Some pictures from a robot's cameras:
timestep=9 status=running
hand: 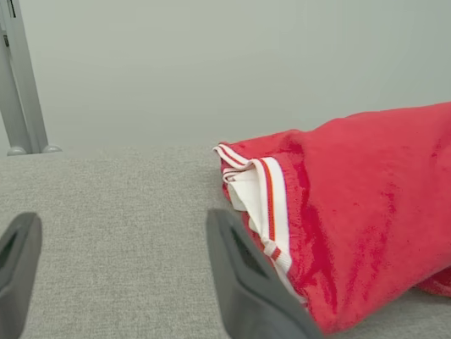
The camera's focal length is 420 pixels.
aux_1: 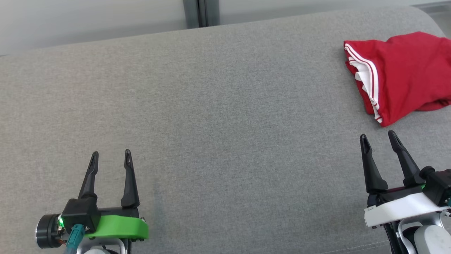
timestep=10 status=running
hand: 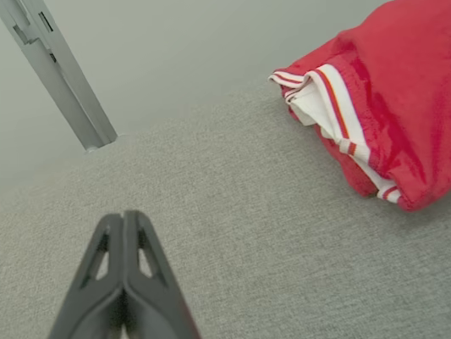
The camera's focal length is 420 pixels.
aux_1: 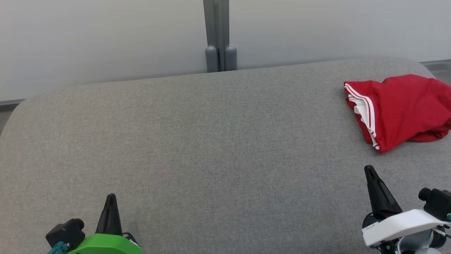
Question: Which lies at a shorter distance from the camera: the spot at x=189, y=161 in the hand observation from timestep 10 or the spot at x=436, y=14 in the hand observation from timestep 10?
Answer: the spot at x=436, y=14 in the hand observation from timestep 10

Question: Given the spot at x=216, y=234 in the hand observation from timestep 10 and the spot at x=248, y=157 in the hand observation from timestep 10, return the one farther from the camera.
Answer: the spot at x=248, y=157 in the hand observation from timestep 10

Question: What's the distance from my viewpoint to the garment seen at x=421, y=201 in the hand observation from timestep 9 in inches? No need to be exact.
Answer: 10 inches

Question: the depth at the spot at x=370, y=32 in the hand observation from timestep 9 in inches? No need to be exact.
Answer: 29 inches

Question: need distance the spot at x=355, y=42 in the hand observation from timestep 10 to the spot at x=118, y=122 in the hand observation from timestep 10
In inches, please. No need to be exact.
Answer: 22 inches

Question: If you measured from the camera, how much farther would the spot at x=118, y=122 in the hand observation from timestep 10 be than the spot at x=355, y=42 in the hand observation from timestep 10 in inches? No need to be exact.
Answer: 18 inches

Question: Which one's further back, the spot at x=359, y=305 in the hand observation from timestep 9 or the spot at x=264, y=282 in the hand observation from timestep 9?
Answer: the spot at x=359, y=305 in the hand observation from timestep 9

